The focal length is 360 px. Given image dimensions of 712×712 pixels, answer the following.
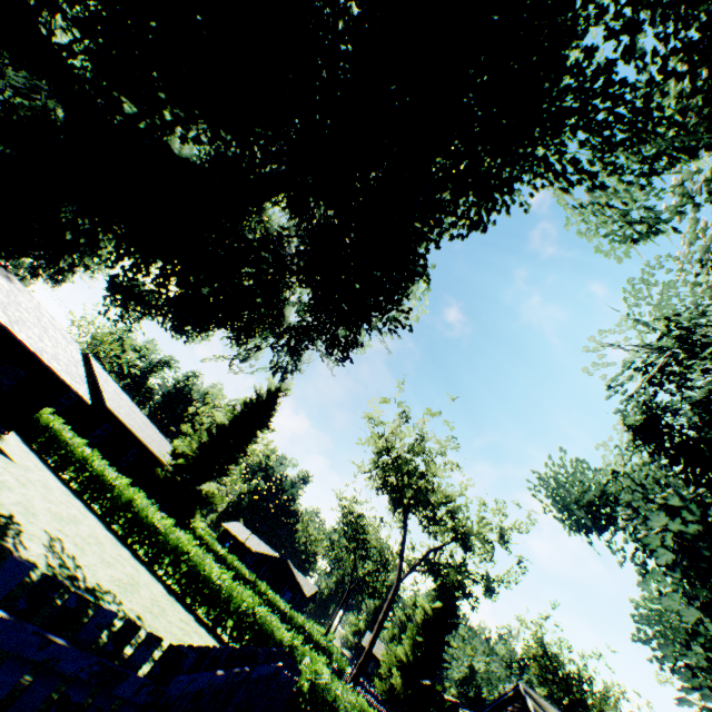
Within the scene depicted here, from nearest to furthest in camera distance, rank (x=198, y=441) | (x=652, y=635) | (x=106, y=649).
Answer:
(x=106, y=649), (x=652, y=635), (x=198, y=441)

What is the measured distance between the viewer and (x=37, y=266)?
112ft

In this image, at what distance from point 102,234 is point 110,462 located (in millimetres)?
22985

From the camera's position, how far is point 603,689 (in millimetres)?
43969

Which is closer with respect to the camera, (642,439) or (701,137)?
(701,137)

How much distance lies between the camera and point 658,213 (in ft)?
39.5

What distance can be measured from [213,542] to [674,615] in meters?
41.0

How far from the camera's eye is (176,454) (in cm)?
3697

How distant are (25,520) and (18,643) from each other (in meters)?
12.4

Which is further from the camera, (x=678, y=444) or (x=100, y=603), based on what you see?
(x=678, y=444)

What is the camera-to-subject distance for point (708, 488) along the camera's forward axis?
13148 mm

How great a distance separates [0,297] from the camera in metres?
17.2

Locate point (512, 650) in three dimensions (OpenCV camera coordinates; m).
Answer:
(32.38, 60.96, 73.75)

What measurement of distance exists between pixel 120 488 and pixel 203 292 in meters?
11.9

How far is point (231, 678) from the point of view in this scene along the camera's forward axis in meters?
3.72

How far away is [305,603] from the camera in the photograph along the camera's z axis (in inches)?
2601

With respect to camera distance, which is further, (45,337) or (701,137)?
(45,337)

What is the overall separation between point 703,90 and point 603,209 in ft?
11.3

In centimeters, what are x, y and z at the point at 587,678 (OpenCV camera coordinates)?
(2773, 3851, 4256)

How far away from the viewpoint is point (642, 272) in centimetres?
1340

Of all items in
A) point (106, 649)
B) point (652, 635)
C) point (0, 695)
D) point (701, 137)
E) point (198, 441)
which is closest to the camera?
point (0, 695)

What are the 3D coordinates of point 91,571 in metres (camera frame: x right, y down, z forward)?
(-8.15, 6.64, 10.98)

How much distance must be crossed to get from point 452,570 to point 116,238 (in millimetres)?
36433
